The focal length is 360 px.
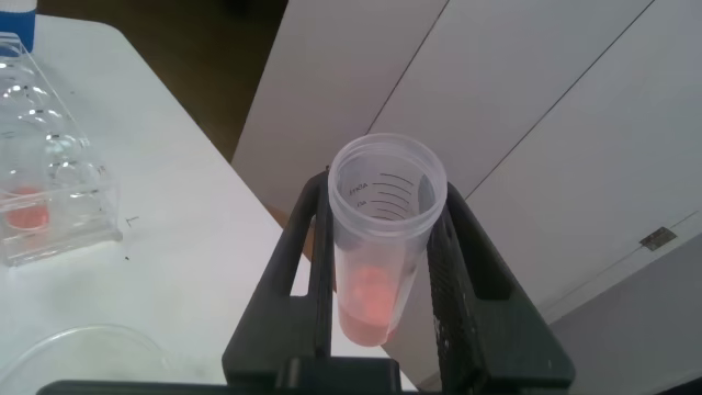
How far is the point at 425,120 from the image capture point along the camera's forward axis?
3.510 ft

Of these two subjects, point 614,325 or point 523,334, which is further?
point 614,325

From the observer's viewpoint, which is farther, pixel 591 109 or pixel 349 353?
pixel 591 109

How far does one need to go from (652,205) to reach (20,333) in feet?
2.74

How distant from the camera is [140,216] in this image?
0.37 metres

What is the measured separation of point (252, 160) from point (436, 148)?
70.3 centimetres

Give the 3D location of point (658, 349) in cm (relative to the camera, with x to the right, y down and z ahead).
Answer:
(64.9, 30.9, 73.7)

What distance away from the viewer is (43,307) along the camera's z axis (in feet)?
0.91

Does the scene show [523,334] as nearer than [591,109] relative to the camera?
Yes

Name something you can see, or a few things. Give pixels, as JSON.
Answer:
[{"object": "clear red-bottomed test tube", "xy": [378, 235]}]

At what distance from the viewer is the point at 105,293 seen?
305mm

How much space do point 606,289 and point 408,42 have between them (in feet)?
2.56

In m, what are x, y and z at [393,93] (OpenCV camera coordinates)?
(0.141, -0.337, 1.115)

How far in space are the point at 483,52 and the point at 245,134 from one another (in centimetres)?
84.3

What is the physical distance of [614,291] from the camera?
81.9 centimetres

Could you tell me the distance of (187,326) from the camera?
317 millimetres

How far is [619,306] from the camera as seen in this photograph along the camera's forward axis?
31.81 inches

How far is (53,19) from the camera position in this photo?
0.53m
